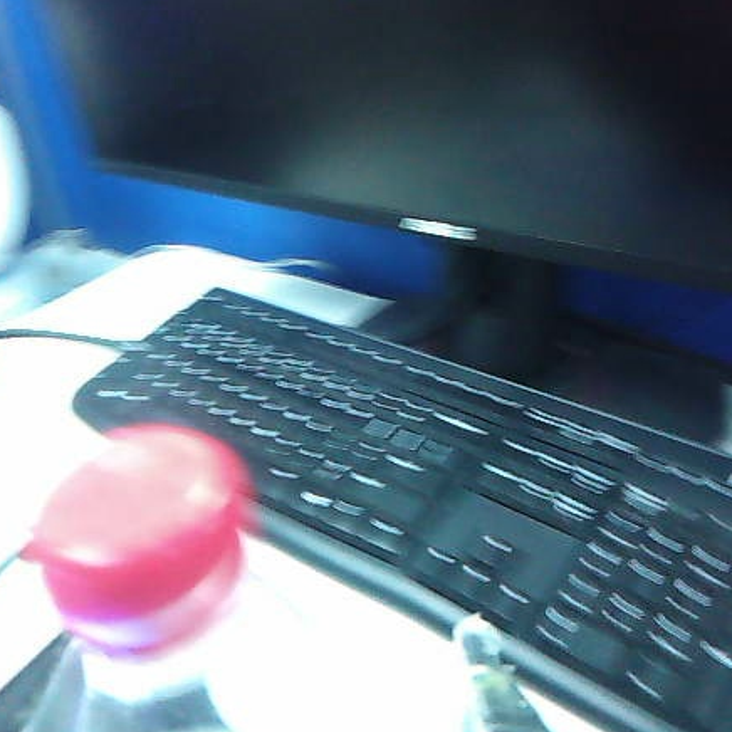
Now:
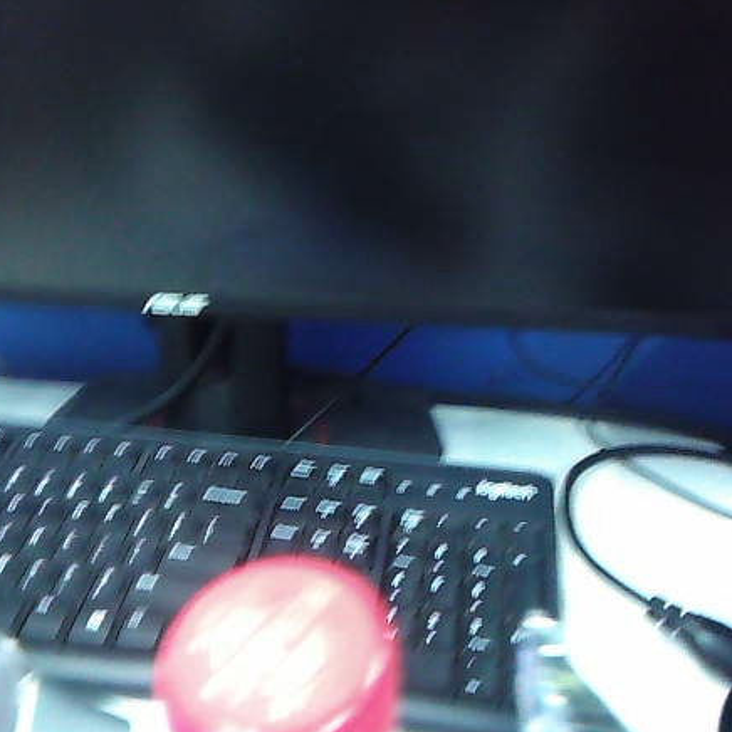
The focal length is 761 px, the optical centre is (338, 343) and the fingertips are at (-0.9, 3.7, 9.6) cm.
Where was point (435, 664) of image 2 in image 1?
[598, 644]
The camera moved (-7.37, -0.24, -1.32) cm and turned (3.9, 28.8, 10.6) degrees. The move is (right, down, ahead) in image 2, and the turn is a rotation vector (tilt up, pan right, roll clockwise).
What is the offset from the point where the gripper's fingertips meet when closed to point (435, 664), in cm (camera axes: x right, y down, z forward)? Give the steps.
Same point in image 1: (598, 644)
Lens distortion: small
Corrected for the turn = (598, 644) rotated by (-3.9, -28.8, -10.6) degrees = (263, 670)
Parallax in x = 263 - 435 = -172 px
Pixels from centre = 263 - 338 = -75 px
Depth = (focal length × move right - pixels from centre × move ahead) / parallax = (761 × (-7.37) - (-75) × (-1.32)) / (-172) = (-5608.57 - 99) / (-172) = -5707.57 / (-172) = 33.2 cm
Right of the camera = (x - centre x) × depth / focal length = (435 - 338) × 33.2 / 761 = 4.2 cm
Down from the camera = (y - centre y) × depth / focal length = (664 - 343) × 33.2 / 761 = 14.0 cm
From the fingertips = (right, down, depth) - fingertips = (4.2, 14.0, 33.2) - (-0.9, 3.7, 9.6) = (5.1, 10.3, 23.6) cm
Would the fingertips close on that exact spot? no
